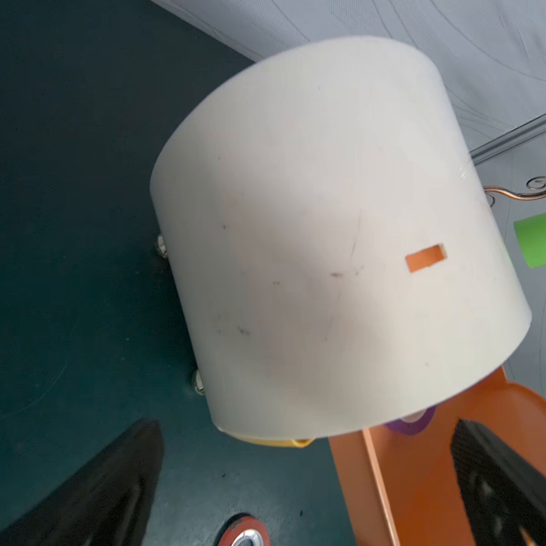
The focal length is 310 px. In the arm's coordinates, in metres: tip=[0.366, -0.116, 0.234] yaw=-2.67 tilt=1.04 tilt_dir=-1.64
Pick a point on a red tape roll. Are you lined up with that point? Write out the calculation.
Red tape roll: pixel (247, 526)
Going straight down, the gripper lands at: (133, 411)
Error right in the picture ≈ 0.111 m
Error up in the picture ≈ -0.095 m
Picture right, in the arm's axes = (cos(yaw), sin(yaw)) = (cos(-2.67), sin(-2.67)) = (-0.891, -0.454)
Picture up, in the arm's axes = (-sin(yaw), cos(yaw)) = (0.454, -0.891)
Move = error right × picture right + error up × picture up = 0.111 × (-0.891, -0.454) + (-0.095) × (0.454, -0.891) = (-0.142, 0.034) m
Goal = tip + move = (0.366, -0.116) + (-0.142, 0.034) = (0.224, -0.082) m
Distance to move = √((-0.142)² + 0.034²) = 0.146 m
Lined up (within 0.02 m)? 0.146 ≥ 0.02, so no
